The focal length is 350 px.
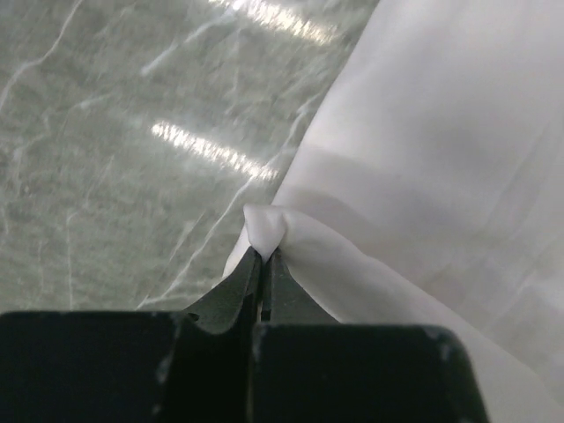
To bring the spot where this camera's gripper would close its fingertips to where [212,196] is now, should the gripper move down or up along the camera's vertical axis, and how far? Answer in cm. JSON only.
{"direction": "up", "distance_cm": 2.7}

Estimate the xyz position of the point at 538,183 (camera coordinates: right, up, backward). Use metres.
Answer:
(0.124, 0.015, -0.165)

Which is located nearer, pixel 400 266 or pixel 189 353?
pixel 189 353

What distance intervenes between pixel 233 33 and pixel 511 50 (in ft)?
0.408

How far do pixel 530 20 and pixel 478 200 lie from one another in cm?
7.9

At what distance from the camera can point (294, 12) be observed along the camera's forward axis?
0.512 ft

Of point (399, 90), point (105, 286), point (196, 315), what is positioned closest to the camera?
point (196, 315)

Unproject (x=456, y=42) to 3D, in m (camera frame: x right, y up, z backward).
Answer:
(0.077, 0.075, -0.149)

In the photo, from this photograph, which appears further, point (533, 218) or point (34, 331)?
point (533, 218)

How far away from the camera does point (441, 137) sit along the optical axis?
0.535 ft

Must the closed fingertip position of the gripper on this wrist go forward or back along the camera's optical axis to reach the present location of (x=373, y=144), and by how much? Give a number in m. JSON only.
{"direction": "forward", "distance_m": 0.020}

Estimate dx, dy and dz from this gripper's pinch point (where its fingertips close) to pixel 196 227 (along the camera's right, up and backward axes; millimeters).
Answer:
(-45, 9, -60)

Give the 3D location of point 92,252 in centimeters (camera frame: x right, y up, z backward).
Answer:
(-12.7, -2.6, -23.1)

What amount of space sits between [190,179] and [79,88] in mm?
77

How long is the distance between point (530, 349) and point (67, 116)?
0.975ft

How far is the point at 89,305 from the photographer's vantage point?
0.251 metres

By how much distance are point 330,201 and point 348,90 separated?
56 mm

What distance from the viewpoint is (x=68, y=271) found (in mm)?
242

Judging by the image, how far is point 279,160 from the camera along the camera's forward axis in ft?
0.604

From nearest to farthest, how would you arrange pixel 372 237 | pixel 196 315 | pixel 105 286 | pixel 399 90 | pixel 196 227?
pixel 196 315, pixel 399 90, pixel 372 237, pixel 196 227, pixel 105 286

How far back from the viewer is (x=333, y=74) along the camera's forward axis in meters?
0.164

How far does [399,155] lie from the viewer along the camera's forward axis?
0.553 ft

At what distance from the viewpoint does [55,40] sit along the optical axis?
17.9 cm

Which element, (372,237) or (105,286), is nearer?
(372,237)

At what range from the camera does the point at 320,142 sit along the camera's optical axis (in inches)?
6.88

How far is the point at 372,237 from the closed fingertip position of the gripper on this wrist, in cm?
6.5

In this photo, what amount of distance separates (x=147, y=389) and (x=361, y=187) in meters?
0.159
